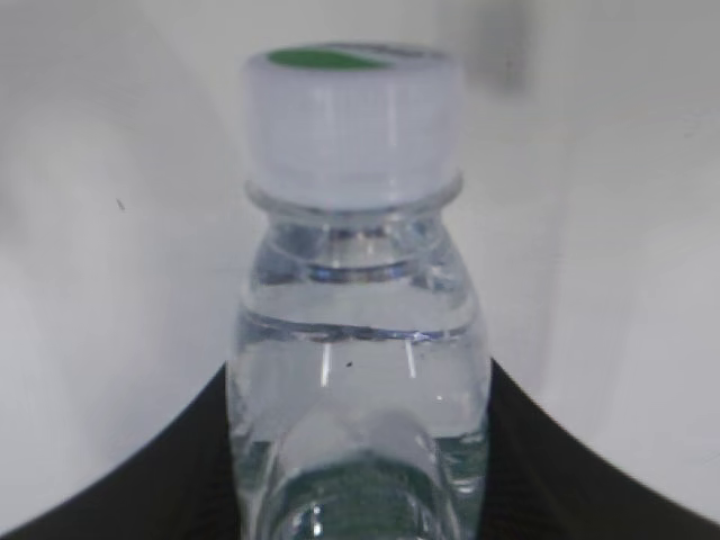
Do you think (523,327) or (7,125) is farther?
(523,327)

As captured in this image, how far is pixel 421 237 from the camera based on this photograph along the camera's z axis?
0.19 meters

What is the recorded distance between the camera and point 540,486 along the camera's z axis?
0.227ft

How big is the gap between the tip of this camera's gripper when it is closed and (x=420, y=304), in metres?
0.08

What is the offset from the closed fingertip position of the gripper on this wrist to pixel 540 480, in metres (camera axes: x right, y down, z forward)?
(0.024, 0.004, -0.050)

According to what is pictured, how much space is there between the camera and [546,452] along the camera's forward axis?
0.08 metres

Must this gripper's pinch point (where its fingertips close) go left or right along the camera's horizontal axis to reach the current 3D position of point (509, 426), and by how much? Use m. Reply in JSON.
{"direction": "right", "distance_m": 0.024}

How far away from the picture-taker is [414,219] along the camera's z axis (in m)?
0.19

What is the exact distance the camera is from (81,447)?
0.703ft

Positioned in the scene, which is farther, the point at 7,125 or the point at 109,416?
the point at 109,416

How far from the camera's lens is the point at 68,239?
0.608 feet

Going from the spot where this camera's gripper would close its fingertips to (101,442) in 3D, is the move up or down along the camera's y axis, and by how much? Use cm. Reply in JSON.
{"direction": "down", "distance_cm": 4.9}

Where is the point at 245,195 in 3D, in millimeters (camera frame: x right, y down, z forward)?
(-38, -18, 181)

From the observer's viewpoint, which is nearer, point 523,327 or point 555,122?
point 555,122

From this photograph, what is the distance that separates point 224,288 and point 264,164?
0.04m

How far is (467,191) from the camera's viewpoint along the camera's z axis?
7.10 inches

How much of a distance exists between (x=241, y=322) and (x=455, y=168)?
91 millimetres

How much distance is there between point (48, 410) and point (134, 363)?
4.0 cm

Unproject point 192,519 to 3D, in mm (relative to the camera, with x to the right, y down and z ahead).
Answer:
(-19, 31, 64)

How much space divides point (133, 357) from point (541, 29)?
0.572ft

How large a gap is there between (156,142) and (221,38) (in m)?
0.04

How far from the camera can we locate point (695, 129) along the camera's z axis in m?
0.17

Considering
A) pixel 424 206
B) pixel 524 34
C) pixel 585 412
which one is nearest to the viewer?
pixel 524 34

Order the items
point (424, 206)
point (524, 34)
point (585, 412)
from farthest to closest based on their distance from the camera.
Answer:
1. point (585, 412)
2. point (424, 206)
3. point (524, 34)

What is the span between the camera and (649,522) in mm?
61

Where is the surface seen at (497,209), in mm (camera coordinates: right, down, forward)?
(45, -13, 182)

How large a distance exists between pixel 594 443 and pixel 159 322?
17.0 centimetres
